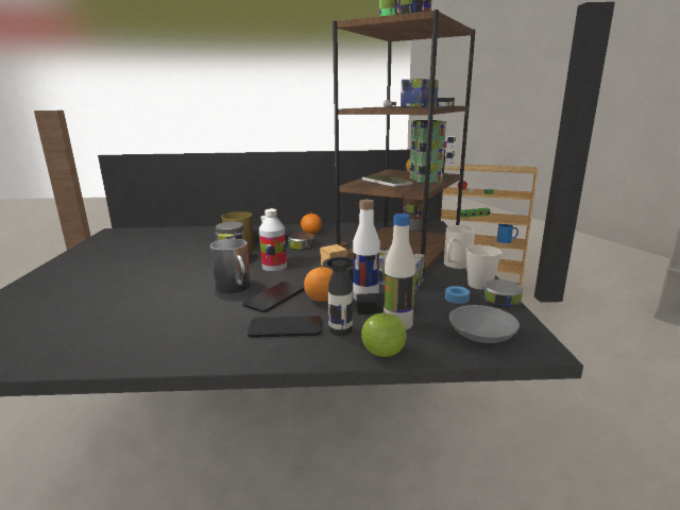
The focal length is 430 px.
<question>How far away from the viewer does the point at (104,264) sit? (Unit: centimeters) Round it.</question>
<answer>It's roughly 126 cm from the lens.</answer>
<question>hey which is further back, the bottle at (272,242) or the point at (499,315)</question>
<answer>The bottle at (272,242) is farther.</answer>
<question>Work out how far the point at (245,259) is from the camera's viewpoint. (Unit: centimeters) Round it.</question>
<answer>106 cm, roughly.</answer>
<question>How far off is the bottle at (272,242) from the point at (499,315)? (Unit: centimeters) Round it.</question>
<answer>It comes to 60 cm.</answer>
